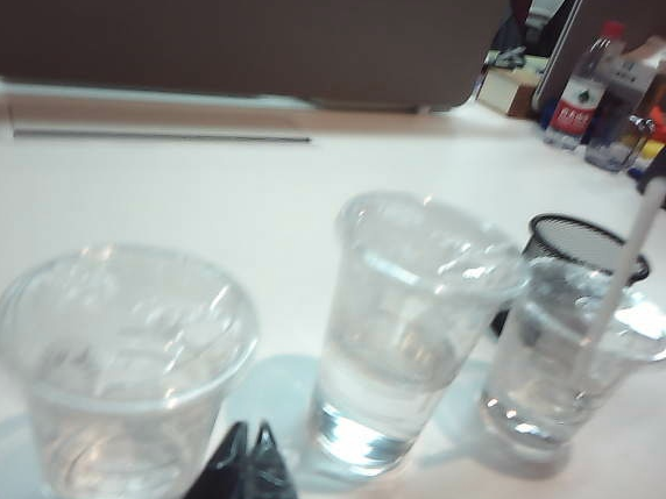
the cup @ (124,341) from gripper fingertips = 11.3cm
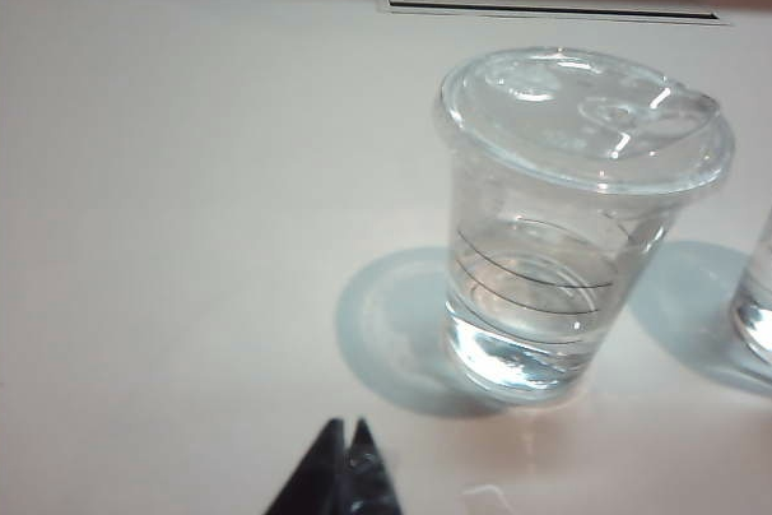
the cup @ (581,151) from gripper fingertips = 11.7cm
